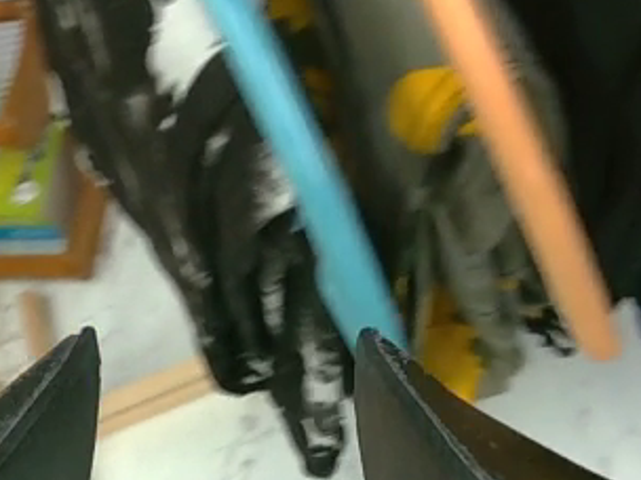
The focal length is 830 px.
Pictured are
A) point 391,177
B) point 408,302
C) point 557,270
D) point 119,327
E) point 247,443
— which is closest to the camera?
point 557,270

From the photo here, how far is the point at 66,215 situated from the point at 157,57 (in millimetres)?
457

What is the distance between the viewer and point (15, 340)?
67.8 centimetres

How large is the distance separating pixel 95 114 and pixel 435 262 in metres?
0.144

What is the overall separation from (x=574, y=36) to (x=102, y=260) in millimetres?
520

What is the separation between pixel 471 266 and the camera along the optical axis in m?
0.316

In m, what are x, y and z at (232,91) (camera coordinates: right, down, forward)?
(-0.026, -0.044, 0.243)

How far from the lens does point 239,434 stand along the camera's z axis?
24.09 inches

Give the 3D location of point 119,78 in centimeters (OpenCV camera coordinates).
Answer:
(-7.0, -5.6, 28.2)

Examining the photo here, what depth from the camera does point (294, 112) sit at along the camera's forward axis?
212mm

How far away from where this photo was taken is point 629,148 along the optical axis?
0.276m

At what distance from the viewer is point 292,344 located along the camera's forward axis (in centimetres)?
34.1

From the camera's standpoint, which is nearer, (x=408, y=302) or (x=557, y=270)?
(x=557, y=270)

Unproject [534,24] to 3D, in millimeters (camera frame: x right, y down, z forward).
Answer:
(70, -72, 281)

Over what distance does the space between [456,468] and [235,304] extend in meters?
0.229

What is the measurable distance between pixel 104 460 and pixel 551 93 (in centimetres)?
47.3

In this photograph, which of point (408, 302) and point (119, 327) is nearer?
point (408, 302)

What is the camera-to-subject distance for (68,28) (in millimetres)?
309

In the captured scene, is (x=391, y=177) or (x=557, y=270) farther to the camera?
(x=391, y=177)

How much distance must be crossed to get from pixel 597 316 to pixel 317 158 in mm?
88

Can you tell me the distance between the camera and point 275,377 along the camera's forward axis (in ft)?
1.241

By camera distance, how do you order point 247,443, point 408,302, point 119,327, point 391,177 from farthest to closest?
point 119,327 → point 247,443 → point 408,302 → point 391,177

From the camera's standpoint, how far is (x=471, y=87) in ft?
0.698
